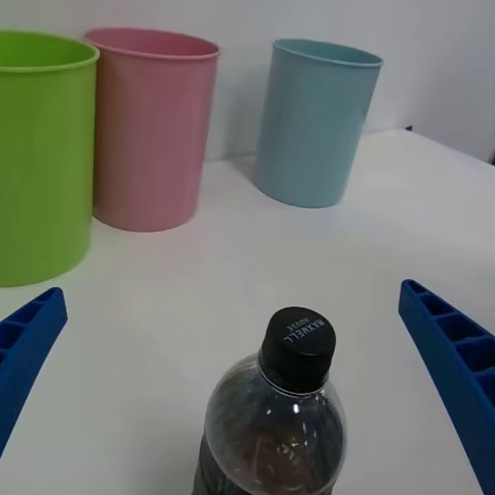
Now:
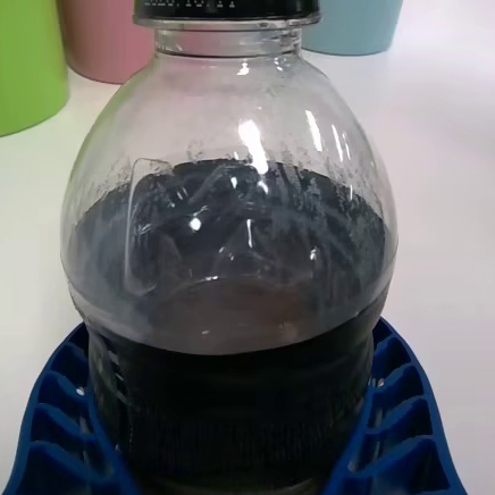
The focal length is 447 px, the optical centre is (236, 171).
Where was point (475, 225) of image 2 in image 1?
[391, 377]
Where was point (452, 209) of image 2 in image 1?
[377, 362]
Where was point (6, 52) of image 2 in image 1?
[58, 222]
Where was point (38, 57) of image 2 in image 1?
[78, 222]
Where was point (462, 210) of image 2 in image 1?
[384, 364]
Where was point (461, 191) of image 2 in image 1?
[384, 347]
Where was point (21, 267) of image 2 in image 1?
[76, 406]
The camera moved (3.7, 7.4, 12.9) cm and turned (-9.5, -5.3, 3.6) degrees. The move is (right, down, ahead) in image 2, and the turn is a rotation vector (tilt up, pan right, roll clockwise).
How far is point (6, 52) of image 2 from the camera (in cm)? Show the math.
Match in image 1: (58, 222)
Lens distortion: small
With the camera's turn undone = (58, 222) rotated by (9.5, 5.3, -3.6) degrees = (107, 157)
Parallax in y = 157 − 52 = 105 px
Pixels from centre = 157 − 171 = -14 px
Depth = (focal length × move down − pixels from centre × move ahead) ÷ parallax = (447 × 7.4 − (-14) × 12.9) ÷ 105 = (3307.8 − (-180.6)) ÷ 105 = 3488.4 ÷ 105 = 33.2 cm
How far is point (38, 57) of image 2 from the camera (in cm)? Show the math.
Match in image 1: (78, 222)
Lens distortion: small
With the camera's turn undone = (78, 222) rotated by (9.5, 5.3, -3.6) degrees = (125, 155)
Parallax in y = 155 − 57 = 98 px
Pixels from centre = 155 − 171 = -16 px
Depth = (focal length × move down − pixels from centre × move ahead) ÷ parallax = (447 × 7.4 − (-16) × 12.9) ÷ 98 = (3307.8 − (-206.4)) ÷ 98 = 3514.2 ÷ 98 = 35.9 cm
